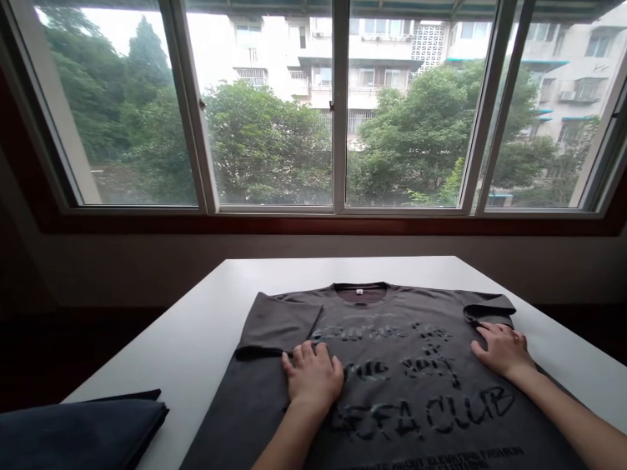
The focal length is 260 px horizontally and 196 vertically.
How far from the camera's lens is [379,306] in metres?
0.634

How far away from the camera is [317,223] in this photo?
146.0cm

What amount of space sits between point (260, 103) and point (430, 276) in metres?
7.257

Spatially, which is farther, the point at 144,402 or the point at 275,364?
the point at 275,364

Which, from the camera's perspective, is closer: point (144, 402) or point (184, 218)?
point (144, 402)

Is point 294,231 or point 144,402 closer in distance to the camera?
point 144,402

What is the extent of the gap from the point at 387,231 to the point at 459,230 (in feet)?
1.515

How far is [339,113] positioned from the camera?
120.8 cm

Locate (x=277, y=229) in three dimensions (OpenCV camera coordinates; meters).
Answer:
(-0.190, -0.039, 1.484)

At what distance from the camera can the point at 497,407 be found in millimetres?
342

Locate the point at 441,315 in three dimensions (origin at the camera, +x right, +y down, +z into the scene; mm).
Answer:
(301, 250, 573)

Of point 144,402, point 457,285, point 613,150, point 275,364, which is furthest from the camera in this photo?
point 613,150

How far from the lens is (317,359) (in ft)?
1.427

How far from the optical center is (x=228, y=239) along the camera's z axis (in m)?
1.544

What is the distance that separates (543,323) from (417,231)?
1.123 m

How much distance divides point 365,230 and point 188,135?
1.100 metres

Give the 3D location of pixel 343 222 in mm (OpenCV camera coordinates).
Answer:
(173, -92, 1451)

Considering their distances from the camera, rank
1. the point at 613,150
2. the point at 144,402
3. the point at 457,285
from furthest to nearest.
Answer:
the point at 613,150
the point at 457,285
the point at 144,402

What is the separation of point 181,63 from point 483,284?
164.8 centimetres

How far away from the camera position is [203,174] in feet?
4.781

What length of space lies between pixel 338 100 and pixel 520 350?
135.9cm

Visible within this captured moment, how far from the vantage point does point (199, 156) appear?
4.565 ft

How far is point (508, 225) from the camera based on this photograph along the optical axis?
151.6 centimetres
